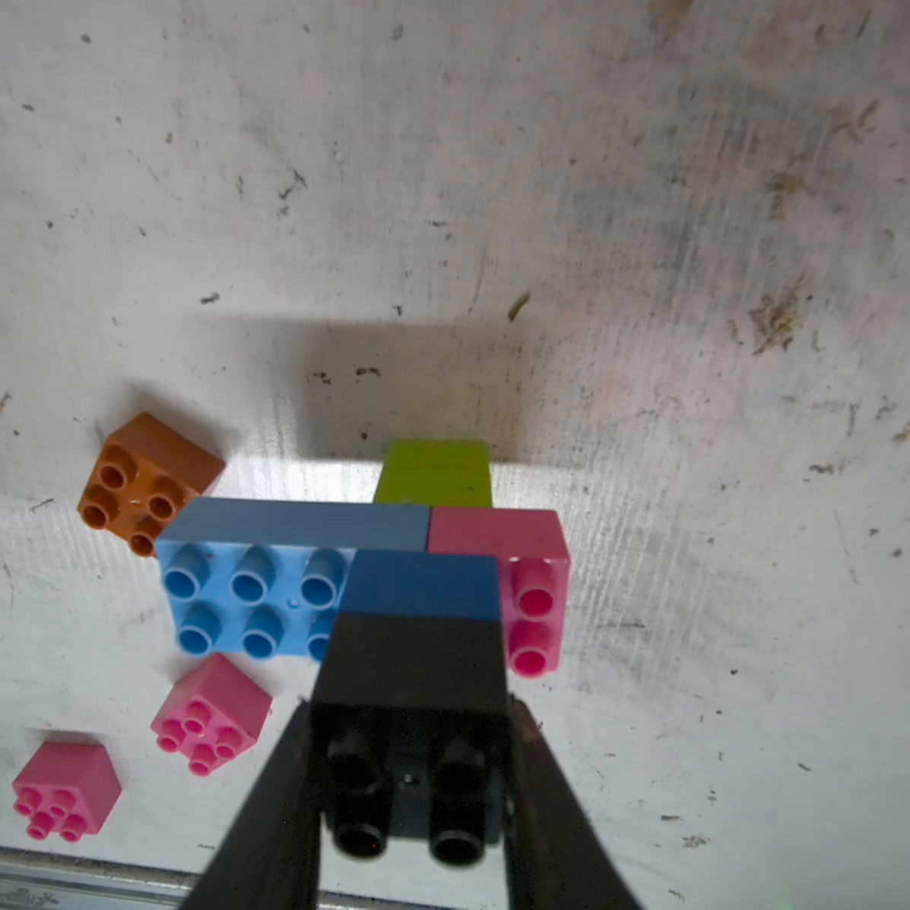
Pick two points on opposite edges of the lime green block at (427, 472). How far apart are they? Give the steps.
True span ≈ 3.2 cm
Opposite edges: (381, 472), (489, 474)
Span in pixels = √((489 - 381)² + (474 - 472)²) = 108 px
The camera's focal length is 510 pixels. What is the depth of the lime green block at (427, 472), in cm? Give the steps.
Depth = focal length × true span / span in pixels = 510 × 3.2 / 108 = 15.1 cm
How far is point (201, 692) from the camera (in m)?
0.20
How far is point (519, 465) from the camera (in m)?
0.17
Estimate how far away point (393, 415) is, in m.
0.16
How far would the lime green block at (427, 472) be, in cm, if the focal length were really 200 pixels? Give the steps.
Depth = focal length × true span / span in pixels = 200 × 3.2 / 108 = 5.9 cm
